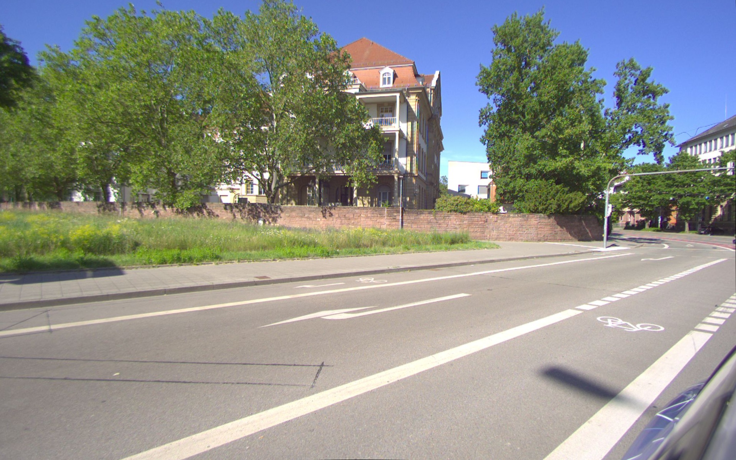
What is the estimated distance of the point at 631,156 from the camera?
31941mm

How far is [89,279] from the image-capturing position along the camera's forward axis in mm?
8446

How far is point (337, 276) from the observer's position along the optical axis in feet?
35.8

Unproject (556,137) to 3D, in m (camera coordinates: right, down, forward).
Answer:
(16.65, -7.27, 32.71)

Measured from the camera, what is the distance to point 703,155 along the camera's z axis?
243 ft

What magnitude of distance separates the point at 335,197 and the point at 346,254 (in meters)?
30.4

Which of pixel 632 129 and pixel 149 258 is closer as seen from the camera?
pixel 149 258

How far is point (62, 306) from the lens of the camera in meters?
6.64

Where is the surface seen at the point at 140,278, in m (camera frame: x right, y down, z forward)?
(-5.11, 1.18, 8.75)

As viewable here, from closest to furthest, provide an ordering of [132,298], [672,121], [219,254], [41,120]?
[132,298] < [219,254] < [672,121] < [41,120]

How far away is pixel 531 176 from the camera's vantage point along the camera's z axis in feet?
113

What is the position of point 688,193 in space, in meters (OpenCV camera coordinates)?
(62.80, -6.00, 73.41)

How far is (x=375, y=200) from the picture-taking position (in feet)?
142

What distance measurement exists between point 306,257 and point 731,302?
11.2 m

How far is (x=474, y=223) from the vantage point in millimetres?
30242

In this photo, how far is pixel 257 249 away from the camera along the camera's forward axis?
13974mm

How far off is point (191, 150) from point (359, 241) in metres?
18.0

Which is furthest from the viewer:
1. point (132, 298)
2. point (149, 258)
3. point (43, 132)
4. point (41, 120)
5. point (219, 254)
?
point (43, 132)

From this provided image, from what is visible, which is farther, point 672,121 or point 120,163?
point 120,163

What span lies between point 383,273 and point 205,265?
5.23 m

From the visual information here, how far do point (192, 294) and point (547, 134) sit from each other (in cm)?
3228

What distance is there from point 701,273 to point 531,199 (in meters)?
21.4

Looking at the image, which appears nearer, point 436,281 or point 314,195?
point 436,281
